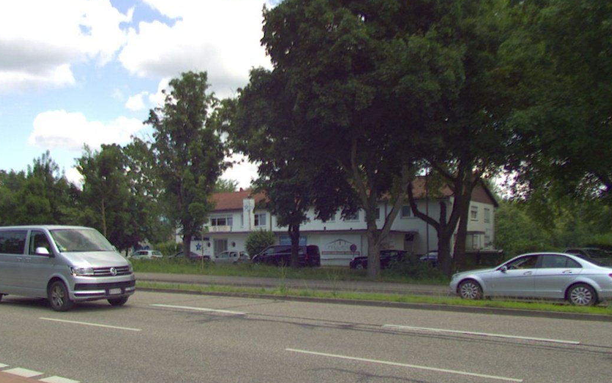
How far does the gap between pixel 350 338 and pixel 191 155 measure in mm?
33211

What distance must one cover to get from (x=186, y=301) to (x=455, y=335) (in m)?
7.75

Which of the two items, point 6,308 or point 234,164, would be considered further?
point 234,164

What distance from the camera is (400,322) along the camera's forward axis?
11197 mm

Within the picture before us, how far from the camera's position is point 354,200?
27984mm

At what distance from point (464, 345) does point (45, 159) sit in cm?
5541

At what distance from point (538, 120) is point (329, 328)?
1332 cm

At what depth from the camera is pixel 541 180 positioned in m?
40.7

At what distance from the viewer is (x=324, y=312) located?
509 inches

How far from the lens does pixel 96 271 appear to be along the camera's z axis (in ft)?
45.0

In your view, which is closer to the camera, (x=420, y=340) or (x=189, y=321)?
(x=420, y=340)

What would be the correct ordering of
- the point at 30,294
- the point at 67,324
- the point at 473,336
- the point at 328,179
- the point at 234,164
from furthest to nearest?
1. the point at 234,164
2. the point at 328,179
3. the point at 30,294
4. the point at 67,324
5. the point at 473,336

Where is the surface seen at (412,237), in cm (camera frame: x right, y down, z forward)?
(974, 427, 5774)

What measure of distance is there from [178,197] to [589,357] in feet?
128

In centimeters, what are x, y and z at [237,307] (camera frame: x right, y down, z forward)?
(-160, 264, 1369)

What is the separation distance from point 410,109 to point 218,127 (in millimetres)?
18252

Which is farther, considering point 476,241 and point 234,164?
point 476,241

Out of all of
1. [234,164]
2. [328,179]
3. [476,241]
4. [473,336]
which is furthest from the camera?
[476,241]

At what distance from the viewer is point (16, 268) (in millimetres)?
13216

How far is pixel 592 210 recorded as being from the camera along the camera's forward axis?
187 ft

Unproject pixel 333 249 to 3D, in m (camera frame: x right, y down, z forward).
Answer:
(2.26, 4.90, 52.44)

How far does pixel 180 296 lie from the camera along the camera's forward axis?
16932 mm

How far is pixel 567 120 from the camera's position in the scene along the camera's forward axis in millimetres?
20578
